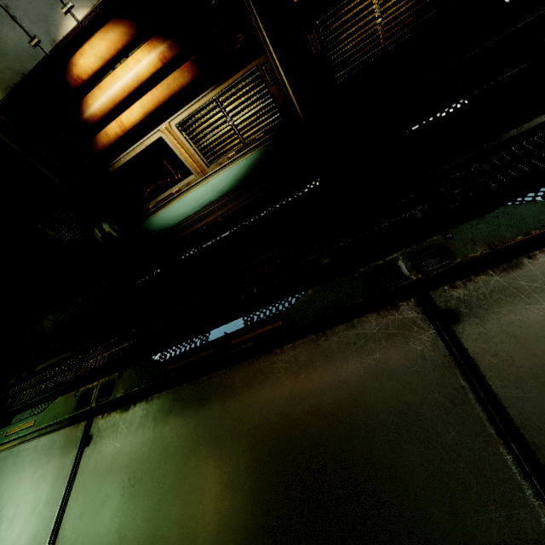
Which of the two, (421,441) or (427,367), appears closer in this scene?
(421,441)

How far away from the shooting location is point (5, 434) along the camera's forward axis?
12.0 feet

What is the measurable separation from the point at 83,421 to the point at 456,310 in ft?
12.7

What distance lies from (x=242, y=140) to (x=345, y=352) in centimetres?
326

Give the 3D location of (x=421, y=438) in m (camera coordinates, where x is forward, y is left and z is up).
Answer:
(1.54, -0.84, -0.94)

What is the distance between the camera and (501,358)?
1.57 m

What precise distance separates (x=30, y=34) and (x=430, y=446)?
5065 mm

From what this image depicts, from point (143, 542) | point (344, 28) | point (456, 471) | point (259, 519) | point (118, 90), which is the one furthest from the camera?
point (118, 90)

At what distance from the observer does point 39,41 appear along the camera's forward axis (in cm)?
292

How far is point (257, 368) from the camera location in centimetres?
234

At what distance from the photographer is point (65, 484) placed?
105 inches

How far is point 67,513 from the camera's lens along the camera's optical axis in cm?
246

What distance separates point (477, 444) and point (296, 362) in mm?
1177

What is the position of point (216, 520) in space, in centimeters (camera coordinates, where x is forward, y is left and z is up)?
(182, 37, -166)

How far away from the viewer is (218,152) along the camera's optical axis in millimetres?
3986

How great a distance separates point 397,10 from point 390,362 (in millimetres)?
3817

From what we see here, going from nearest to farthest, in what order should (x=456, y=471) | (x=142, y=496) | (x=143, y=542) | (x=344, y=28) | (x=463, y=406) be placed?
1. (x=456, y=471)
2. (x=463, y=406)
3. (x=143, y=542)
4. (x=142, y=496)
5. (x=344, y=28)

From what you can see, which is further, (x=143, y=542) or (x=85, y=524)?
(x=85, y=524)

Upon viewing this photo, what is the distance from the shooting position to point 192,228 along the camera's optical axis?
12.1ft

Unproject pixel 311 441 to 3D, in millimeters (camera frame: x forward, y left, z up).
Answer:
(1812, -258, -1124)

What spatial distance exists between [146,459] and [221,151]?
12.4 feet

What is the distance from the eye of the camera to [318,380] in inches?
79.7

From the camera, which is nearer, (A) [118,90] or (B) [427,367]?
(B) [427,367]
